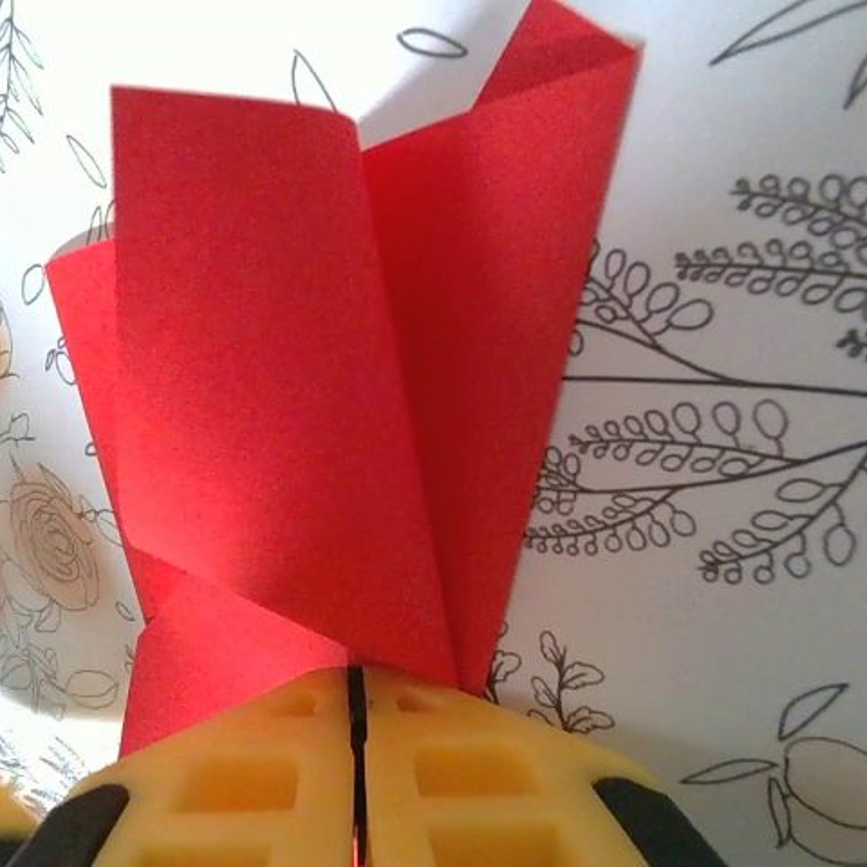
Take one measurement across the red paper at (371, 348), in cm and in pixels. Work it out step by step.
Actual size ≈ 6.1 cm
Edge pixels: (334, 114), (424, 676)
Size in pixels = sqrt((424 - 334)^2 + (676 - 114)^2) = 569 px
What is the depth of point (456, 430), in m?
0.072
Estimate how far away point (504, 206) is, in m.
0.064
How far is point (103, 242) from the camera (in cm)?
9.6
